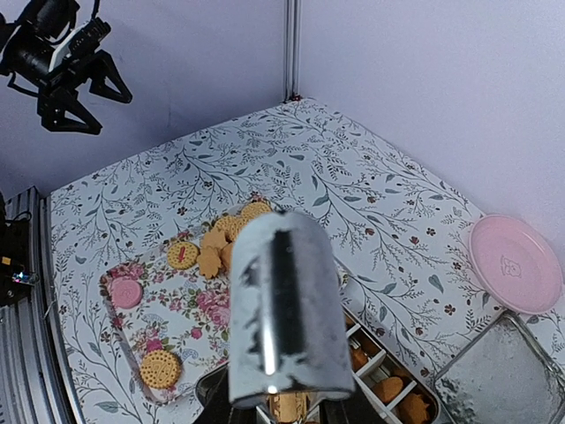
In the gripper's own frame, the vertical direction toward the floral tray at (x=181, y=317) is down.
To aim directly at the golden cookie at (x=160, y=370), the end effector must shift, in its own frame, down.
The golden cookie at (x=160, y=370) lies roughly 27.0 cm from the fingertips.
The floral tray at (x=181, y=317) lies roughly 29.5 cm from the fingertips.
